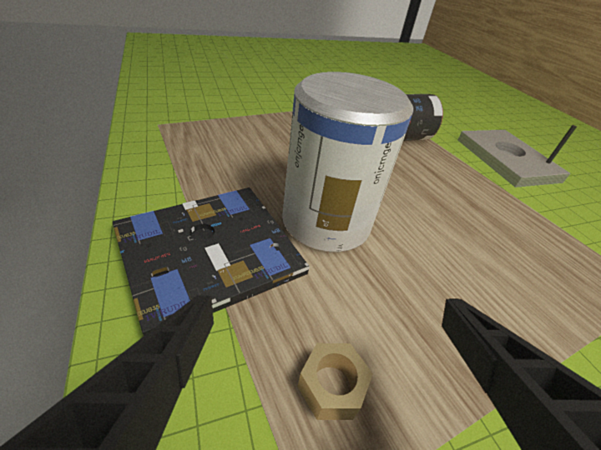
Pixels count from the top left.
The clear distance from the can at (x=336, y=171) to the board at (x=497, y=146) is 191 mm.
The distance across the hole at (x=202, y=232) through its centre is 18 mm.
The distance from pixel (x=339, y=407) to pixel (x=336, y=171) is 126 mm.
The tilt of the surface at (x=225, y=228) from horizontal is 0°.
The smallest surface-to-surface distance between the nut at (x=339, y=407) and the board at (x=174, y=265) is 53 mm.
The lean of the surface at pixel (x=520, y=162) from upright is 90°.
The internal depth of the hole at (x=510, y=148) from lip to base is 11 mm.
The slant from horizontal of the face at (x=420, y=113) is 55°.
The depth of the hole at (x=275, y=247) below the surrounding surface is 3 mm.
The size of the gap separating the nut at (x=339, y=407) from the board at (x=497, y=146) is 288 mm.
